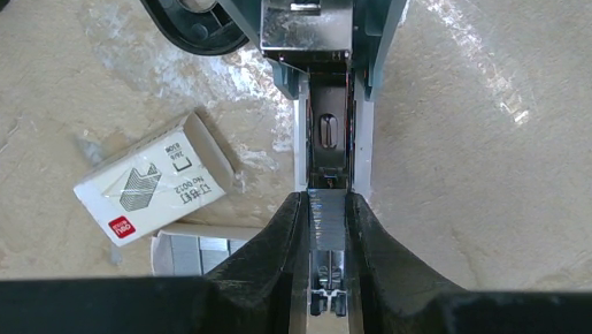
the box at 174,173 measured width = 3.2 cm
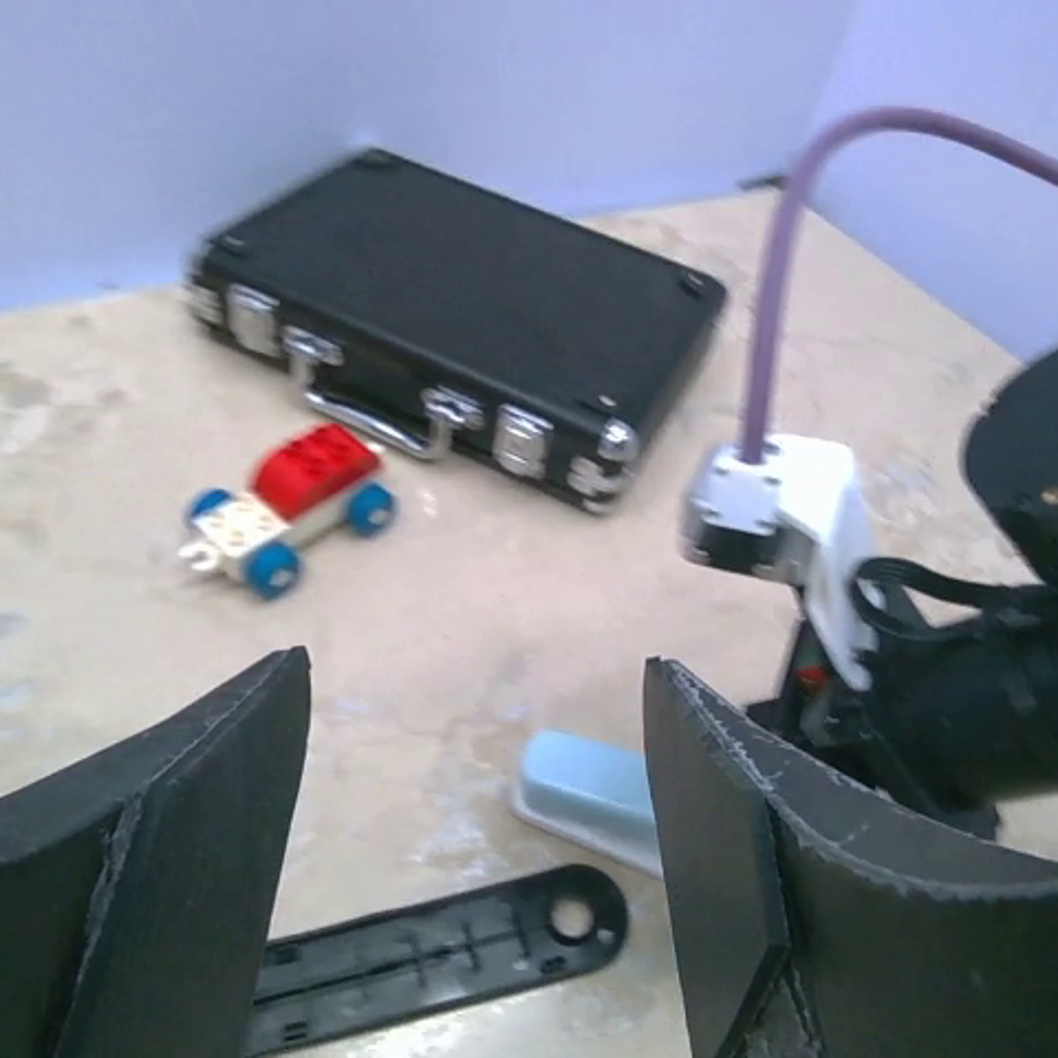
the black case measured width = 29.4 cm
